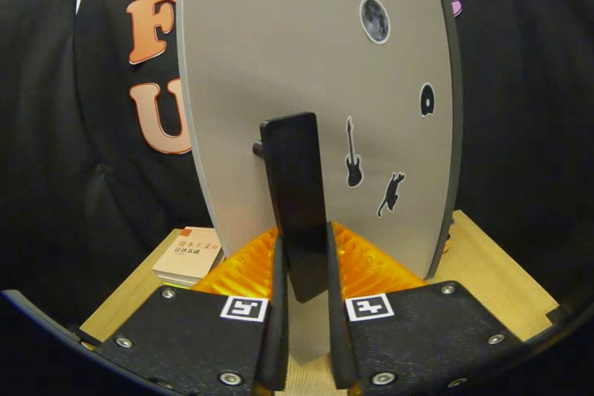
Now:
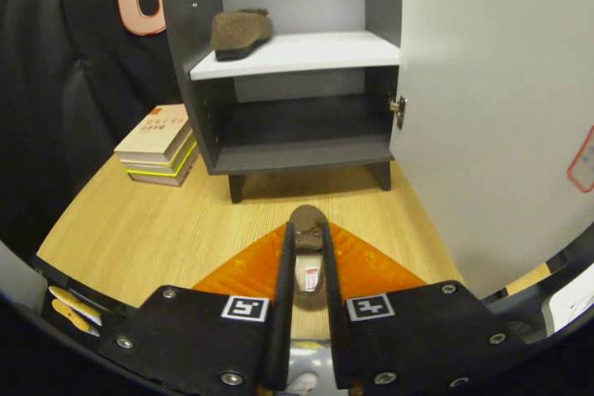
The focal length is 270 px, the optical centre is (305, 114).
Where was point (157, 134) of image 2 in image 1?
[192, 258]
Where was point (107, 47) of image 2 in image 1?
[129, 155]
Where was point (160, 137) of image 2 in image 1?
[196, 262]
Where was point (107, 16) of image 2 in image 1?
[127, 124]
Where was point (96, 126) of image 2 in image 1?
[123, 234]
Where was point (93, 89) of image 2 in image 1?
[115, 193]
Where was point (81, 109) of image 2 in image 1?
[103, 210]
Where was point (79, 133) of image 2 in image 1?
[102, 232]
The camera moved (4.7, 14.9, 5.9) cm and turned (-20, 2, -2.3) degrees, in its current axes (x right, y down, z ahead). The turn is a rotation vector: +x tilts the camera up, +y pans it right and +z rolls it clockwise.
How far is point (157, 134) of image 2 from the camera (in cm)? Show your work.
Match in image 1: (192, 258)
Lens distortion: too large to triangulate
Depth ≈ 58.7 cm
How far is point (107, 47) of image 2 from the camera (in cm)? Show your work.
Match in image 1: (129, 155)
Lens distortion: too large to triangulate
Depth ≈ 79.7 cm
